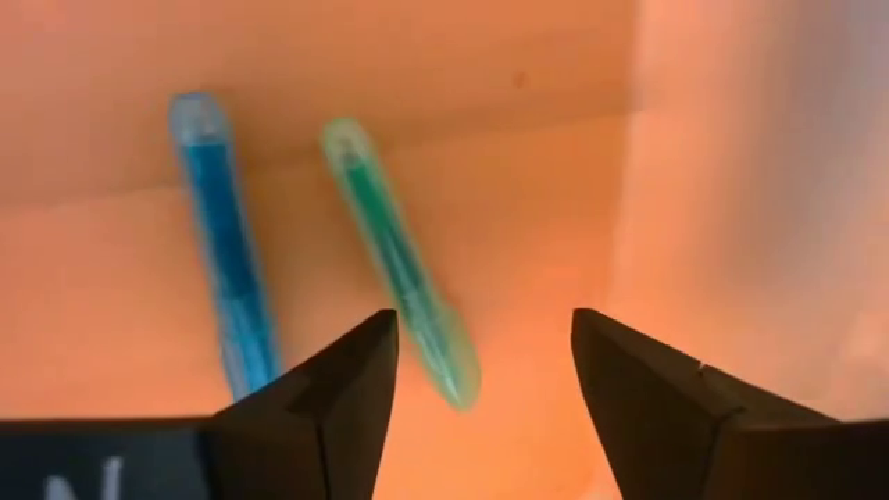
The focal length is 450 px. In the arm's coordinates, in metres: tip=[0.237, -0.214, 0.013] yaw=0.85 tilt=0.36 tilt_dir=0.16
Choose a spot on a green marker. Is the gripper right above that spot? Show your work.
Green marker: at (404, 279)
Where the gripper would land: (462, 281)
Offset right in the image ≈ -0.017 m
Offset up in the image ≈ 0.005 m
Image right, in the arm's axes = (cos(yaw), sin(yaw)) = (cos(0.85), sin(0.85)) = (0.660, 0.751)
Image up, in the arm's axes = (-sin(yaw), cos(yaw)) = (-0.751, 0.660)
Move = offset right × image right + offset up × image up = -0.017 × (0.660, 0.751) + 0.005 × (-0.751, 0.660) = (-0.015, -0.009) m
New position = tip + move = (0.237, -0.214) + (-0.015, -0.009) = (0.222, -0.223) m
Length of the move = √((-0.015)² + (-0.009)²) = 0.017 m
Lined up (within 0.02 m)? 0.017 < 0.02, so yes
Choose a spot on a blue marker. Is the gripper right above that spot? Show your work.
Blue marker: at (229, 257)
Where the gripper would land: (462, 281)
Offset right in the image ≈ -0.057 m
Offset up in the image ≈ 0.019 m
Image right, in the arm's axes = (cos(yaw), sin(yaw)) = (cos(0.85), sin(0.85)) = (0.660, 0.751)
Image up, in the arm's axes = (-sin(yaw), cos(yaw)) = (-0.751, 0.660)
Move = offset right × image right + offset up × image up = -0.057 × (0.660, 0.751) + 0.019 × (-0.751, 0.660) = (-0.052, -0.030) m
New position = tip + move = (0.237, -0.214) + (-0.052, -0.030) = (0.185, -0.244) m
Length of the move = √((-0.052)² + (-0.030)²) = 0.060 m
Lined up (within 0.02 m)? 0.060 ≥ 0.02, so no
